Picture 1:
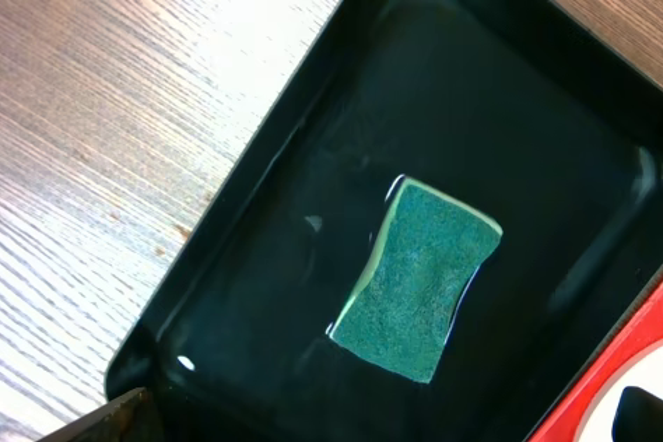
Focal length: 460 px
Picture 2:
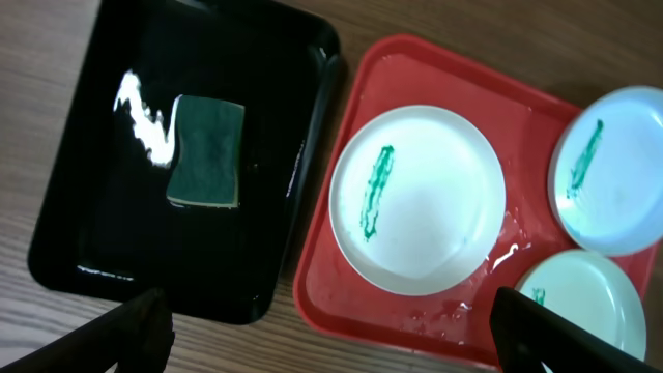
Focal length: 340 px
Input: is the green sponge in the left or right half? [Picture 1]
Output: right
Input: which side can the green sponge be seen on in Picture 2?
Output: left
